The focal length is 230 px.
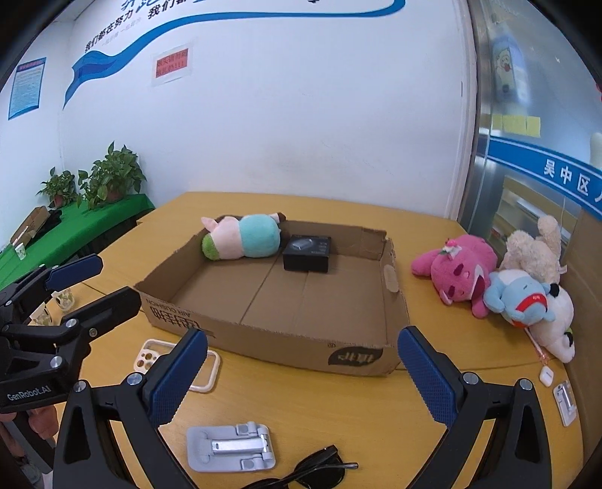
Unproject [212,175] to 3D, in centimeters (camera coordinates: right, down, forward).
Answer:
(-43.7, -42.9, 103.2)

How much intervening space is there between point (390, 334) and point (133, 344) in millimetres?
455

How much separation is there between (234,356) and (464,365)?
0.40 metres

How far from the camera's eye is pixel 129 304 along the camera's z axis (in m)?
0.10

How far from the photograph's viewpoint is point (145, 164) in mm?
1048

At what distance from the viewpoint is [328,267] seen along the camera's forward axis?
1.754ft

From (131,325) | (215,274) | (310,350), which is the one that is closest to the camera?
(310,350)

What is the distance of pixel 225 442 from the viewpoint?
0.653 ft

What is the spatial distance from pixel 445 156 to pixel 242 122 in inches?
35.09

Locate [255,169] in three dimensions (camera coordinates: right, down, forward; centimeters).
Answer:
(-20.7, -42.2, 98.3)

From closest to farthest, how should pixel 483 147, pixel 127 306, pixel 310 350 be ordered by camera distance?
1. pixel 127 306
2. pixel 310 350
3. pixel 483 147

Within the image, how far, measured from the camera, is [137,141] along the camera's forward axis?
972 millimetres

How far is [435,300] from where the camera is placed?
0.45 meters

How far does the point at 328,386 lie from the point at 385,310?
0.19 meters

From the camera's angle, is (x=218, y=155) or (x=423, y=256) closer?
(x=423, y=256)

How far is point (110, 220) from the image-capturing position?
0.92 meters

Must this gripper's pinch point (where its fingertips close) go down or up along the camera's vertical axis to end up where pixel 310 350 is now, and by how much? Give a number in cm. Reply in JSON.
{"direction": "down", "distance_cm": 7.9}

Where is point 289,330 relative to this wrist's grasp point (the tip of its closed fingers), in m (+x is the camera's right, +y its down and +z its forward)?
(-0.020, 0.079, 0.246)

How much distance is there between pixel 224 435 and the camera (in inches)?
8.38

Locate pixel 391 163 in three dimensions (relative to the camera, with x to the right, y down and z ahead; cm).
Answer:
(37.9, -41.1, 84.9)

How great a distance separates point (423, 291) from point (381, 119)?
27.43 inches

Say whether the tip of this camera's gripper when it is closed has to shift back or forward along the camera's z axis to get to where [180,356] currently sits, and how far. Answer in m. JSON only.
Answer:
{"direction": "back", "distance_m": 0.046}

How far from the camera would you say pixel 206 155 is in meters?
0.98

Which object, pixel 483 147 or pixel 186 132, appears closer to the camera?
pixel 483 147

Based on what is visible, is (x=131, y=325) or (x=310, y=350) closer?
(x=310, y=350)

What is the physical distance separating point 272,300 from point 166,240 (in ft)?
1.45

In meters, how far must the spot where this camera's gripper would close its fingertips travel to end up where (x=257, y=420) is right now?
0.21
